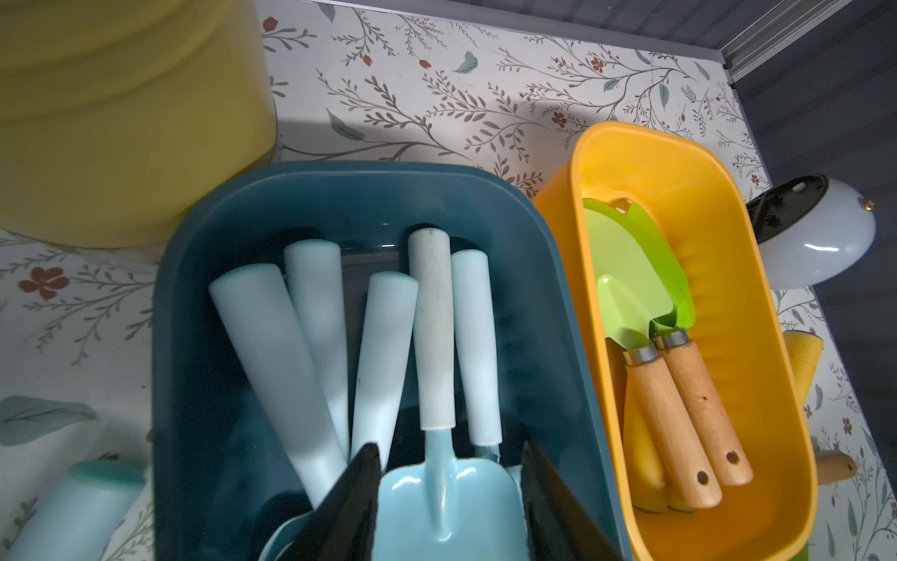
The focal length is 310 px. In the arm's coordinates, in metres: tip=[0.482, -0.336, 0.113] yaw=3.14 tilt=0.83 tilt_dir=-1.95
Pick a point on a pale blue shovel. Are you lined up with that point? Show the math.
Pale blue shovel: at (446, 490)
Where the gripper would land, going straight down: (400, 430)
Error right in the image ≈ 0.018 m
Error up in the image ≈ -0.023 m
Image right, in the arm's axes = (cos(yaw), sin(yaw)) = (cos(3.14), sin(3.14)) = (-1.000, 0.002)
Image up, in the arm's axes = (-sin(yaw), cos(yaw)) = (-0.002, -1.000)
Move = error right × image right + error up × image up = 0.018 × (-1.000, 0.002) + (-0.023) × (-0.002, -1.000) = (-0.018, 0.023) m
Goal = tip + move = (0.482, -0.336) + (-0.018, 0.023) = (0.464, -0.313) m
Length of the move = √((-0.018)² + 0.023²) = 0.029 m
Lined up (within 0.02 m)? 0.029 ≥ 0.02, so no
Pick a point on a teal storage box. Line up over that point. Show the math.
Teal storage box: at (340, 175)
Where the gripper would land, going straight down: (400, 430)
Error right in the image ≈ -0.038 m
Error up in the image ≈ 0.097 m
Image right, in the arm's axes = (cos(yaw), sin(yaw)) = (cos(3.14), sin(3.14)) = (-1.000, 0.002)
Image up, in the arm's axes = (-sin(yaw), cos(yaw)) = (-0.002, -1.000)
Move = error right × image right + error up × image up = -0.038 × (-1.000, 0.002) + 0.097 × (-0.002, -1.000) = (0.038, -0.097) m
Goal = tip + move = (0.482, -0.336) + (0.038, -0.097) = (0.520, -0.433) m
Length of the move = √(0.038² + (-0.097)²) = 0.104 m
Lined up to begin with (within 0.02 m)? 0.104 ≥ 0.02, so no
